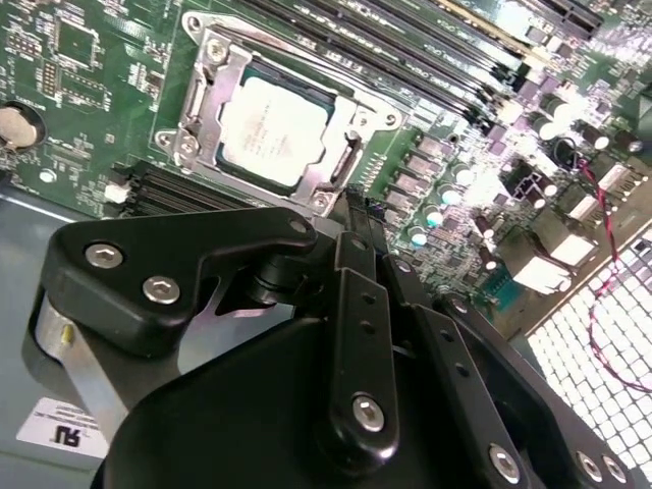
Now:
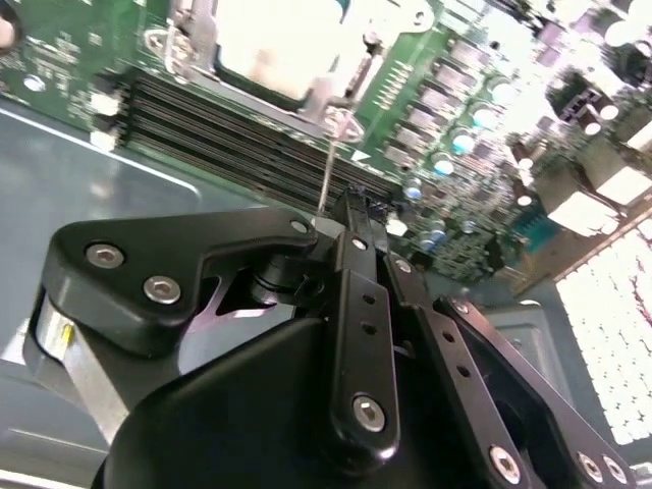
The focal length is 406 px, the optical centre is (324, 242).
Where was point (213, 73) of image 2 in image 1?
[215, 165]
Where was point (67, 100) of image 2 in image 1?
[77, 189]
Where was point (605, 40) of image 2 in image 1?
[539, 135]
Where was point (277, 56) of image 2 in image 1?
[273, 151]
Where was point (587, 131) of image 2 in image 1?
[535, 205]
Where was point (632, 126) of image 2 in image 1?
[570, 200]
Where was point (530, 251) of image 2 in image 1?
[501, 310]
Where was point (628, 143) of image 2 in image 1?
[570, 214]
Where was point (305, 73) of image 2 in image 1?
[296, 164]
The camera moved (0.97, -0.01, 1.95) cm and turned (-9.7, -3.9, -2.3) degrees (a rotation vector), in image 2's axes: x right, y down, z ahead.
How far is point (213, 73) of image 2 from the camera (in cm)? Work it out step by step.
Same point in image 1: (215, 165)
Lens distortion: small
With the camera's turn undone = (215, 165) rotated by (9.7, 3.9, 2.3) degrees = (244, 89)
Shift in x = 244 - 213 = 31 px
Pixels from centre = 244 - 324 = -80 px
Depth = (focal length * move right - pixels from centre * move ahead) / shift = (406 * 0.97 - (-80) * 1.95) / 31 = (393.82 - (-156)) / 31 = 549.82 / 31 = 17.7 cm
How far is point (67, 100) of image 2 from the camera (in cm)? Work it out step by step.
Same point in image 1: (77, 189)
Lens distortion: small
With the camera's turn undone = (77, 189) rotated by (9.7, 3.9, 2.3) degrees = (109, 111)
Shift in x = 109 - 67 = 42 px
Pixels from centre = 109 - 324 = -215 px
Depth = (focal length * move right - pixels from centre * move ahead) / shift = (406 * 0.97 - (-215) * 1.95) / 42 = (393.82 - (-419.25)) / 42 = 813.07 / 42 = 19.4 cm
